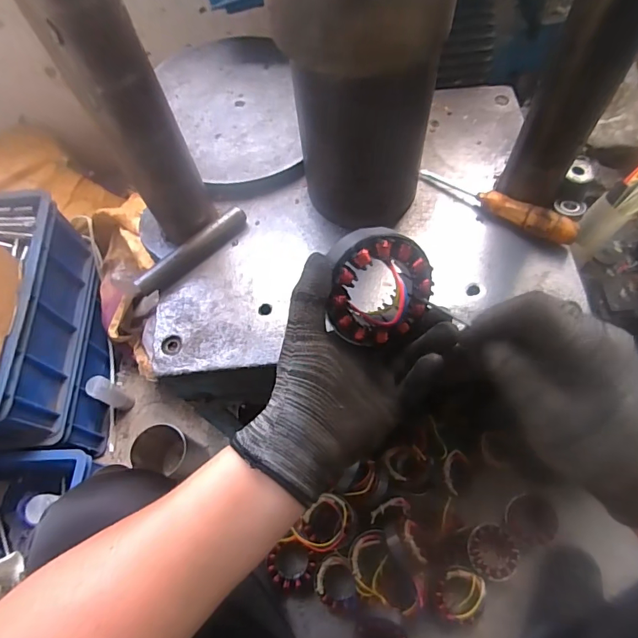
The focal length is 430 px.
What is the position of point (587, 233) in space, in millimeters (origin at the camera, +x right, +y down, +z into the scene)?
(333, -106, 513)

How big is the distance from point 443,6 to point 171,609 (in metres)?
0.442

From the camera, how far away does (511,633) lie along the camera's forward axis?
631 millimetres

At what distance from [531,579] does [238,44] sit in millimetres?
929

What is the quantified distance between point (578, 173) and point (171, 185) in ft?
1.452

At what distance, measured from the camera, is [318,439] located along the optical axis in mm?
278

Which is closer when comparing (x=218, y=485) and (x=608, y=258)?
(x=218, y=485)

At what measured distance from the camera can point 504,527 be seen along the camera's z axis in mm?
710

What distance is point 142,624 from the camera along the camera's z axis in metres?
0.251

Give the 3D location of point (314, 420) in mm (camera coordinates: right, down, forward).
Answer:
(-2, 67, 278)

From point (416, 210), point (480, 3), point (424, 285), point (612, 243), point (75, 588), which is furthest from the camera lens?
point (480, 3)

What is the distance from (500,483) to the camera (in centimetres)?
74.1

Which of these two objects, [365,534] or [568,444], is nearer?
[568,444]

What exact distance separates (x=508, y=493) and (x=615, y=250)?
1.474 feet

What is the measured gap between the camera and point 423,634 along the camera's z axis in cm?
64.9

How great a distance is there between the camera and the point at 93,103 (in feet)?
1.161

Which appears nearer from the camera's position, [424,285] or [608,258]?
[424,285]

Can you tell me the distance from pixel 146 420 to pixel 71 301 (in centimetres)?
25.9

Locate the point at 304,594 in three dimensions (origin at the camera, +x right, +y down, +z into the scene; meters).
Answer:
(-0.023, 0.470, 0.699)

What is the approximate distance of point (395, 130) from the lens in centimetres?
40.3

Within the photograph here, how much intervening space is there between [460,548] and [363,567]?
0.169 meters

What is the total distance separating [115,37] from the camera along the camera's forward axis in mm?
328

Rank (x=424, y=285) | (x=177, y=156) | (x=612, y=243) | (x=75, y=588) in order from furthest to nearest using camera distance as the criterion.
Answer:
(x=612, y=243), (x=177, y=156), (x=424, y=285), (x=75, y=588)
